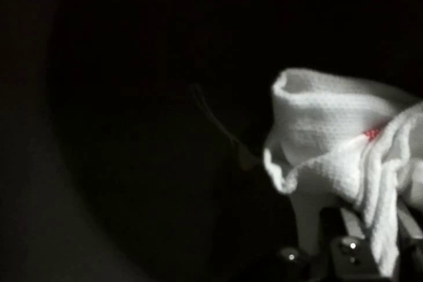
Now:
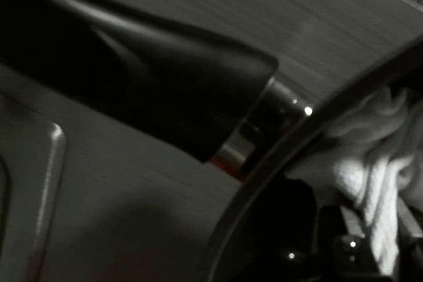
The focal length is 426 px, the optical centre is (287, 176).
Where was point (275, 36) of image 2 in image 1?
out of view
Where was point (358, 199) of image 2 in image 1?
moved
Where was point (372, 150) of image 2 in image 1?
moved
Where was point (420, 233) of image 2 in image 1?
on the gripper
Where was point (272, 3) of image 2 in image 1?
out of view
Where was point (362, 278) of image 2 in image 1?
on the gripper
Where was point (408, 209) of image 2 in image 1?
moved
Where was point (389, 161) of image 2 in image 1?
moved
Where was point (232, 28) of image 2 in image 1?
out of view
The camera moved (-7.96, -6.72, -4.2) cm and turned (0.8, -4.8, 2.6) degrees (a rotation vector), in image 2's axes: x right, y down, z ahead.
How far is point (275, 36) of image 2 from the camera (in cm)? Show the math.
Match in image 1: out of view, so can't triangulate
Depth by eye ≈ 16.4 cm
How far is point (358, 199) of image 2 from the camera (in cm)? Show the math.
Match in image 1: it moved, so can't triangulate
Depth by eye ≈ 14.8 cm
